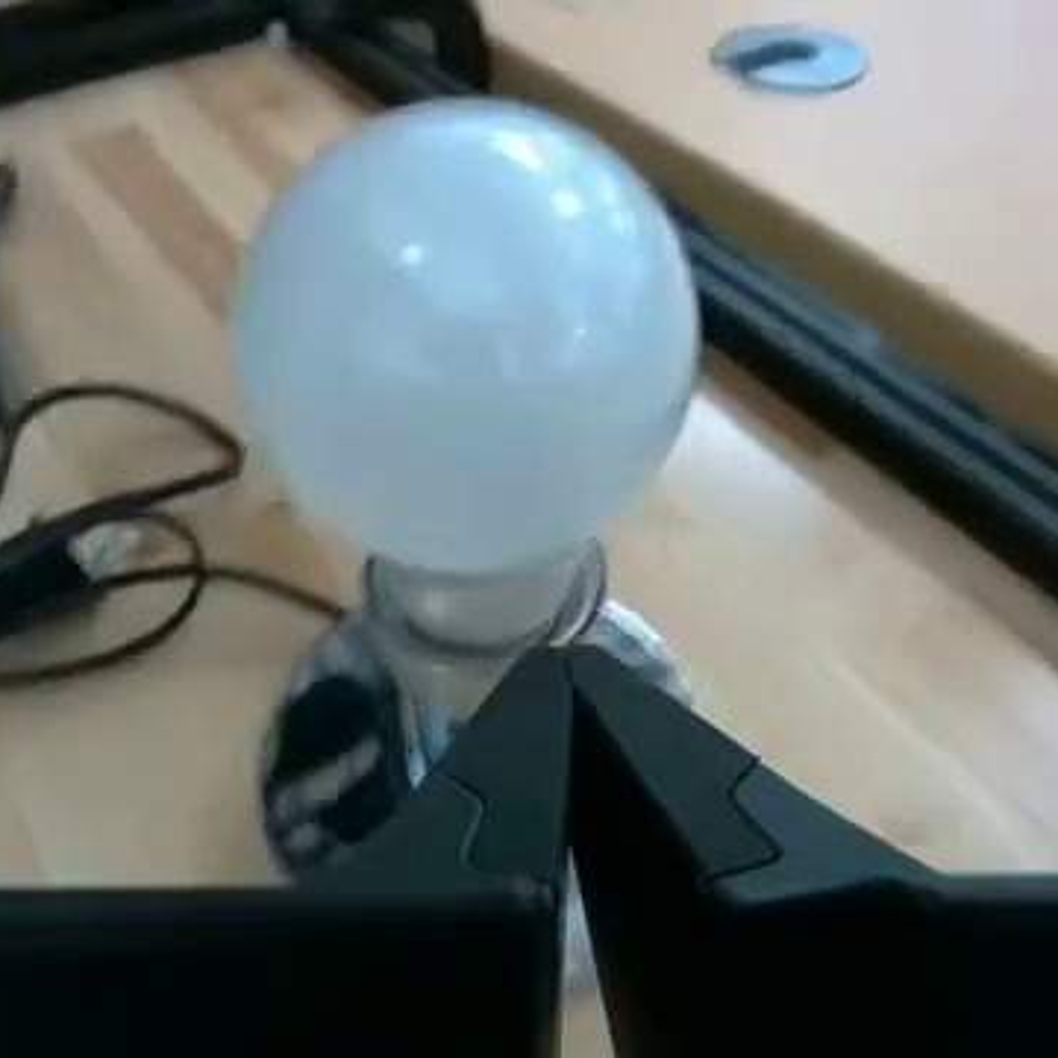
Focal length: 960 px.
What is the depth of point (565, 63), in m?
0.462
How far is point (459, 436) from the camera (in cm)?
12.3
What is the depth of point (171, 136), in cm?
43.2
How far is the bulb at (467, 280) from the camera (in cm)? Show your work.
Actual size ~ 6.3 cm
Endpoints: (467, 101), (467, 571)
Size in pixels = 571 - 101 = 470 px
Depth = focal length * actual size / size in pixels = 960 * 6.3 / 470 = 12.9 cm
